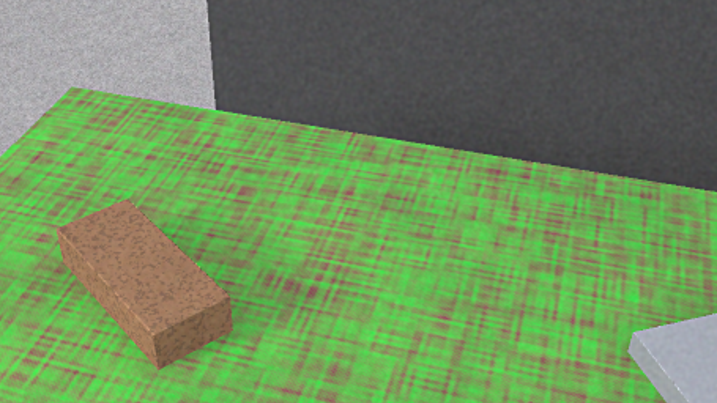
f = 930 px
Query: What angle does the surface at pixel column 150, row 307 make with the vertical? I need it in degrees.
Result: 90°
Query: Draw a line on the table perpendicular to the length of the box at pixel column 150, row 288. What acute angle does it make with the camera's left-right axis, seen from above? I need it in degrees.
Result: 41°
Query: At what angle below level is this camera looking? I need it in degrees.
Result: 37°
